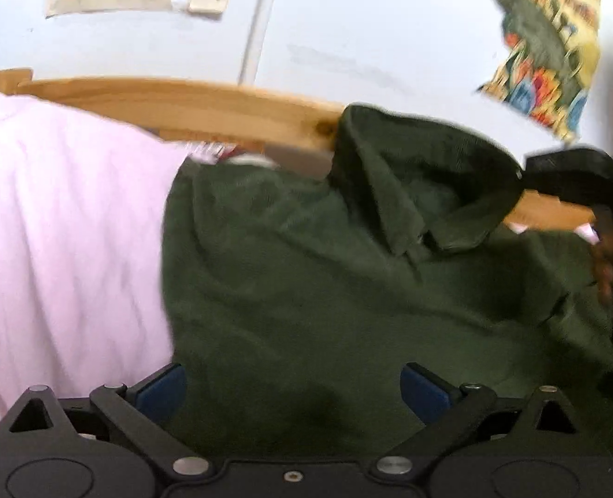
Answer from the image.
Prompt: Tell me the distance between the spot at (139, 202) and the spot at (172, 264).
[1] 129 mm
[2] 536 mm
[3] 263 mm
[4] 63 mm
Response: 4

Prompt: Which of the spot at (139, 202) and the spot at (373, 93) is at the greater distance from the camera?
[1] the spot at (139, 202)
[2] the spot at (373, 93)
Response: 2

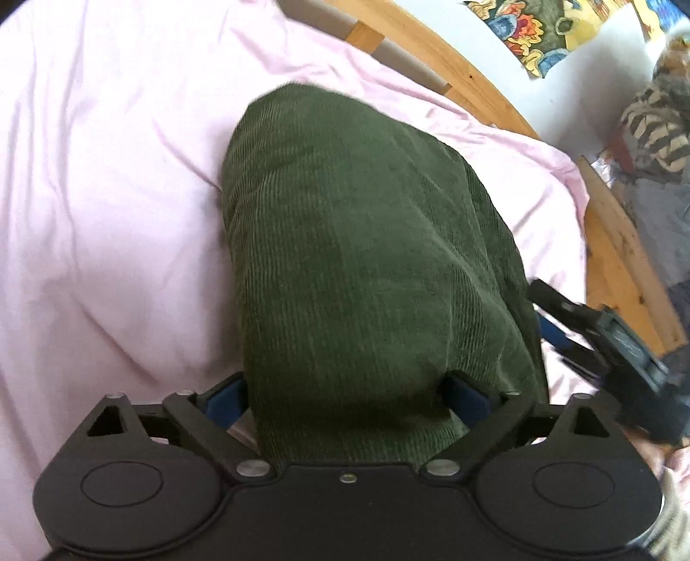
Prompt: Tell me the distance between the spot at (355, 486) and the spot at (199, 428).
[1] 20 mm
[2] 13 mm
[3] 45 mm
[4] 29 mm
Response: 3

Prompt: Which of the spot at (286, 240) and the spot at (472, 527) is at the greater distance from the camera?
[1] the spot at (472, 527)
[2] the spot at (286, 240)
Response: 2

